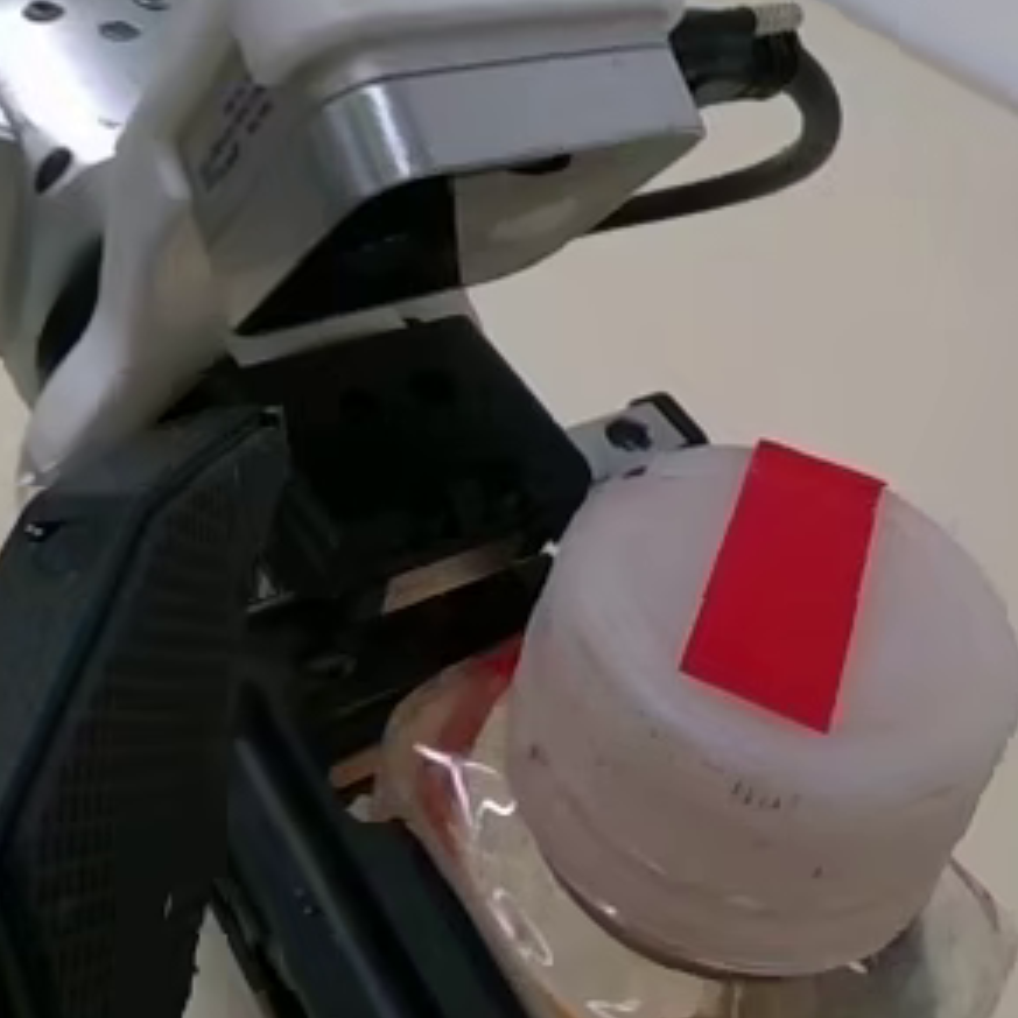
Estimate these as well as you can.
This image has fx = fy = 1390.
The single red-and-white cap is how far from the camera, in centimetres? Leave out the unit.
10.3
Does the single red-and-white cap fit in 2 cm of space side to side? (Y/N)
N.
